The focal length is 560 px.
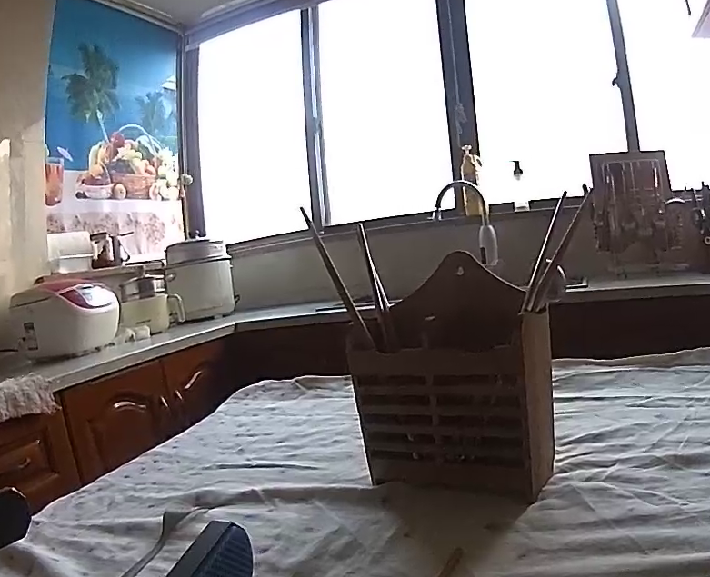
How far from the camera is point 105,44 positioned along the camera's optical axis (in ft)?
6.98

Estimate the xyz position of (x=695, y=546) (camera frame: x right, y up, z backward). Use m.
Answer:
(0.193, -0.148, -0.254)

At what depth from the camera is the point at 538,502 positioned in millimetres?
363

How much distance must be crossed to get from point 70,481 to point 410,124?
183.7cm

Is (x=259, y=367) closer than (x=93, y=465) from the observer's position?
No

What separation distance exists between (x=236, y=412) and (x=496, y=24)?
6.542 feet

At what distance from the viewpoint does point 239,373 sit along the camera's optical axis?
5.793 feet

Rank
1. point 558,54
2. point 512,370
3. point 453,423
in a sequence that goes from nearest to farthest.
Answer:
point 512,370 → point 453,423 → point 558,54

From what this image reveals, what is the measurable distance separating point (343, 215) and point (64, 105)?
1.31 m

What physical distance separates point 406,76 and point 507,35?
457mm

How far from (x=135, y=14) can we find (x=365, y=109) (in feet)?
4.06

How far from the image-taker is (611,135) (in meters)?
1.95

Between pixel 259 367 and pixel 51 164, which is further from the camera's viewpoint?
pixel 51 164

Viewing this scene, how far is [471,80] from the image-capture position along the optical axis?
2.17 meters

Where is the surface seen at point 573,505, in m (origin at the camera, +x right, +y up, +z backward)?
(0.149, -0.151, -0.348)

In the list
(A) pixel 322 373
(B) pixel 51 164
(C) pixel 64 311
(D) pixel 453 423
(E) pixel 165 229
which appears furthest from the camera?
(E) pixel 165 229

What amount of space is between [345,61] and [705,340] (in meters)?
1.90

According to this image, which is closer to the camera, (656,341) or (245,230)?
(656,341)

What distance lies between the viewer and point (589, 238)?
1823 mm

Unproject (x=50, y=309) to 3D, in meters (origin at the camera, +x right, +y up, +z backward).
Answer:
(-0.863, -0.028, -1.406)

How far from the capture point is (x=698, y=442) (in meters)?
0.40

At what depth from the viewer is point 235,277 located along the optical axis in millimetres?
2493

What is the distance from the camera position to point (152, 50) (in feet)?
7.95
